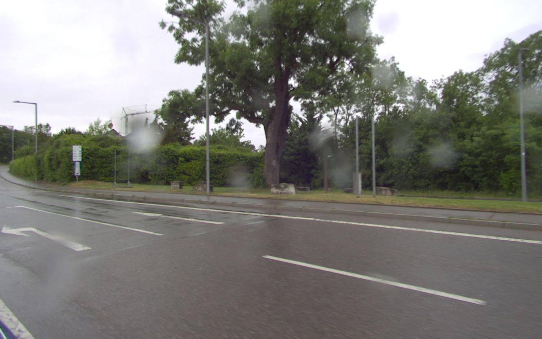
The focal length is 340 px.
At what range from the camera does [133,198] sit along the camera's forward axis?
1753 centimetres

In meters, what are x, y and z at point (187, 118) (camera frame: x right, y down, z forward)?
(-4.82, -2.89, 19.88)

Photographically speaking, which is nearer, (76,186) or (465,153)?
(465,153)

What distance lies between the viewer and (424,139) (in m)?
28.0

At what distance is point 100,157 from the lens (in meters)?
28.8

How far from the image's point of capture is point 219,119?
24465mm

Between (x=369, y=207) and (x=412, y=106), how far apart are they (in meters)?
37.8

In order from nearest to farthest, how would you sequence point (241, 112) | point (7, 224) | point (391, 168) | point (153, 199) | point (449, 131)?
point (7, 224) → point (153, 199) → point (241, 112) → point (449, 131) → point (391, 168)

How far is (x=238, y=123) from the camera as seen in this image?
69.8 feet

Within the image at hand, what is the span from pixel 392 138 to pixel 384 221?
970 inches

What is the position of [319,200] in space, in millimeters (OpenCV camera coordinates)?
(1750, 1084, 12449)

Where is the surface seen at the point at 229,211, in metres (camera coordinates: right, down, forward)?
(-1.34, 1.33, 11.16)

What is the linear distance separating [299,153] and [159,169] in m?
17.1

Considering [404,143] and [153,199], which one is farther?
[404,143]

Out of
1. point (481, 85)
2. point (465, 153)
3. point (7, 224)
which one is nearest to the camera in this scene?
point (7, 224)

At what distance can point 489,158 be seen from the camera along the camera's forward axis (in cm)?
2112

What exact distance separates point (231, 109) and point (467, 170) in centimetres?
1579

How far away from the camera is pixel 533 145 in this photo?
17.9 metres

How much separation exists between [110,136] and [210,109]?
19.2 metres

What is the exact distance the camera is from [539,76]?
3390 centimetres

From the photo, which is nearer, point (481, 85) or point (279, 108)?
point (279, 108)

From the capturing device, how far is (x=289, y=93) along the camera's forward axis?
46.6ft

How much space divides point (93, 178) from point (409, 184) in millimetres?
26162
